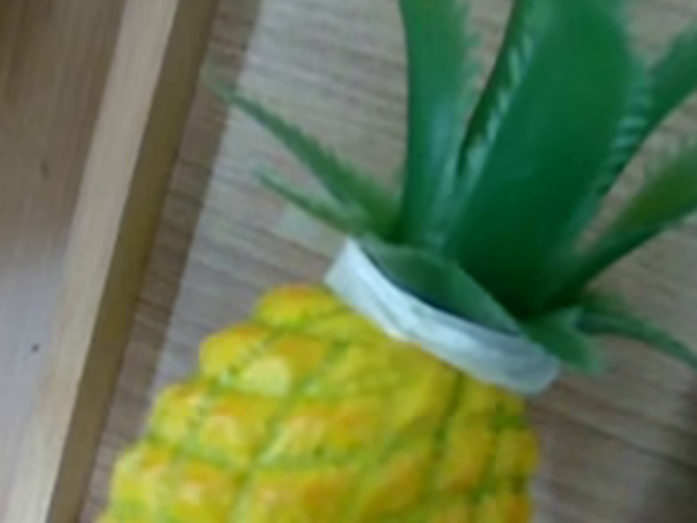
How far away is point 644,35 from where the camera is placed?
141 mm

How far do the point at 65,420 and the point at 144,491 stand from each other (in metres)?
0.053

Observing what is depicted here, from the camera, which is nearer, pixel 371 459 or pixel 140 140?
pixel 371 459

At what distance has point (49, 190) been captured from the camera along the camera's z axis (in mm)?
180

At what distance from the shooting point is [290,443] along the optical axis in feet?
0.346

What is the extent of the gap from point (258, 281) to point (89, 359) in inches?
1.29

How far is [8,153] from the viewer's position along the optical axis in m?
0.181

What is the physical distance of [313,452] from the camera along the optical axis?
0.342 feet

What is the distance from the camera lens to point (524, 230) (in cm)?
10.6

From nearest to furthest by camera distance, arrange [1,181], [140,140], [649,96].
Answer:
[649,96], [140,140], [1,181]

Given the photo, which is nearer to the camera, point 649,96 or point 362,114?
point 649,96

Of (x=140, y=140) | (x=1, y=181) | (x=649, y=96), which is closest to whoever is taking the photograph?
(x=649, y=96)

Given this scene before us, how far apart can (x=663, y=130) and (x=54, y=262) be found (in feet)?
0.382

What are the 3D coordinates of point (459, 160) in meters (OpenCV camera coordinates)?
(0.013, -0.011, 0.107)

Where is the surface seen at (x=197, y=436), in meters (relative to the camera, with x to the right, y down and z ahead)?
(-0.019, 0.022, 0.111)

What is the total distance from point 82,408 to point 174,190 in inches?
1.68

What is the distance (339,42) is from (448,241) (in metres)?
0.057

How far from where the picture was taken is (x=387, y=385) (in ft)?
0.352

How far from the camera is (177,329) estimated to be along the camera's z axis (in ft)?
0.549

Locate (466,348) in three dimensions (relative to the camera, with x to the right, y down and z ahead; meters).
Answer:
(0.014, 0.011, 0.108)

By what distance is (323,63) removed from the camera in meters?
0.155
